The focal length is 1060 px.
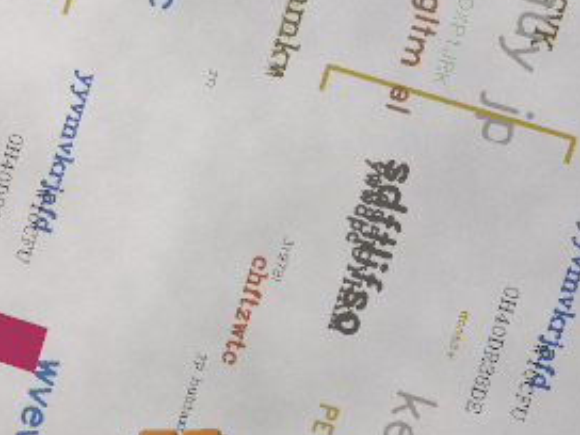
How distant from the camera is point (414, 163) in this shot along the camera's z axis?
294 mm

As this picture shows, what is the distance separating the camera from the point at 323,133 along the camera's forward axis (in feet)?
0.967

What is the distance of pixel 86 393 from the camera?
0.952 feet

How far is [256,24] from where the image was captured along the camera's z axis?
296mm

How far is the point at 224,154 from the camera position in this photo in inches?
11.59
